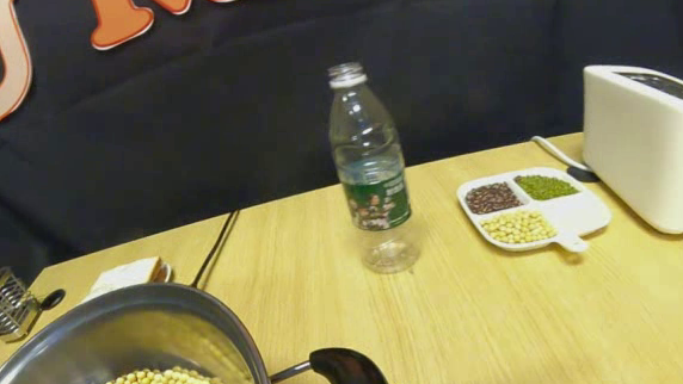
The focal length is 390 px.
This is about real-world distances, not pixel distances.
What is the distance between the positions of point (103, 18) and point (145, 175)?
0.35 m

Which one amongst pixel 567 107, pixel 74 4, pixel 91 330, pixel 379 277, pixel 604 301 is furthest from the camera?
pixel 567 107

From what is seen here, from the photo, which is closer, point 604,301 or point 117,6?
point 604,301

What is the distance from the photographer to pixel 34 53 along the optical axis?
51.0 centimetres

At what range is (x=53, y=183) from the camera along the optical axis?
2.044 feet

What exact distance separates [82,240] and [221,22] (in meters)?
0.58

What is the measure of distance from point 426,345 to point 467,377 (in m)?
0.05

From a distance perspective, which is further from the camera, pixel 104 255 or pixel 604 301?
pixel 104 255

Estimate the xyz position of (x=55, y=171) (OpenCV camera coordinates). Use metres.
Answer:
(-0.566, -0.072, 0.613)

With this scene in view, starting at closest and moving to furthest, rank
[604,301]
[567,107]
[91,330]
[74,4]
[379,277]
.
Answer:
[91,330]
[604,301]
[379,277]
[74,4]
[567,107]

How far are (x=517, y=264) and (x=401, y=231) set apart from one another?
0.419 feet

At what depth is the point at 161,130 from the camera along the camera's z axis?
24.47 inches

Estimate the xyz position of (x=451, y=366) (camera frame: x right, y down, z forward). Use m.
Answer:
(0.091, 0.154, 0.266)

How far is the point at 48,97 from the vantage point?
551 mm

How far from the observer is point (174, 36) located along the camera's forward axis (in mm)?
554

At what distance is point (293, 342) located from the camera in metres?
0.34

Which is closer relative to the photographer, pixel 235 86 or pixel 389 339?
pixel 389 339

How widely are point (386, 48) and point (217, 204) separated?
0.45m

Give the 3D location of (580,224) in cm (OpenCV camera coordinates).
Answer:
(26.4, 3.0, 36.3)

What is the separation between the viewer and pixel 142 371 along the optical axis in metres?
0.23

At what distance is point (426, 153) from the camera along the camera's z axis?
710mm

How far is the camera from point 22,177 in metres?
0.60

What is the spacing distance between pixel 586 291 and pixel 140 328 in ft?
1.24
